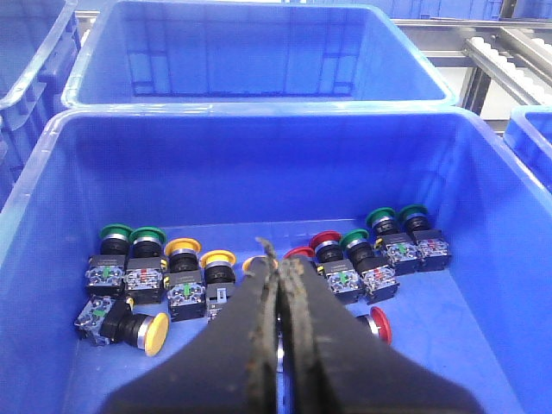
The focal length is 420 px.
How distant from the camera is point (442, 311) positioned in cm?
45.0

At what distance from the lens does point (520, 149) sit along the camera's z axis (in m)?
0.443

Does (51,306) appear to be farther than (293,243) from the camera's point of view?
No

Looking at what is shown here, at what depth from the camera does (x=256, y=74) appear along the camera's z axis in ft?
2.419

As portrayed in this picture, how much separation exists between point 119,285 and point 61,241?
0.242ft

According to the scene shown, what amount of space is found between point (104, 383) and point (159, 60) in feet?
1.637

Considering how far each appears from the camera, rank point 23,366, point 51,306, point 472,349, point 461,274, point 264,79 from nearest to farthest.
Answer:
point 23,366
point 51,306
point 472,349
point 461,274
point 264,79

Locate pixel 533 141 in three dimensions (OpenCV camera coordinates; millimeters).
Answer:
(254, -45, 423)

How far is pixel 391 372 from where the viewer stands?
0.202ft

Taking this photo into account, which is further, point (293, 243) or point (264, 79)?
point (264, 79)

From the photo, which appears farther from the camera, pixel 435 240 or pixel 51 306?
pixel 435 240

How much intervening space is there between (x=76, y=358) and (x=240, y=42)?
0.519m

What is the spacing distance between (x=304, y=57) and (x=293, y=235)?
35.9 centimetres

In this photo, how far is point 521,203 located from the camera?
1.220 feet

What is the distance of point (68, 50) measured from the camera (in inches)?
21.68

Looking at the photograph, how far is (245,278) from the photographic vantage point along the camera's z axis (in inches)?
4.13

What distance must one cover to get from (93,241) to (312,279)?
400 mm

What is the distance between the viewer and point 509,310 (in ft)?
1.291

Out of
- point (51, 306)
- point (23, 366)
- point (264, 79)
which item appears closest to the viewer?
point (23, 366)

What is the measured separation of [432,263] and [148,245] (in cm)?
31.3

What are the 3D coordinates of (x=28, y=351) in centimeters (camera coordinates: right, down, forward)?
(-17.2, 11.3, 29.5)

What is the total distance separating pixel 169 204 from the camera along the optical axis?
0.479 meters

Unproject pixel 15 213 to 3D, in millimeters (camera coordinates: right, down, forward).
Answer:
(-183, 18, 298)
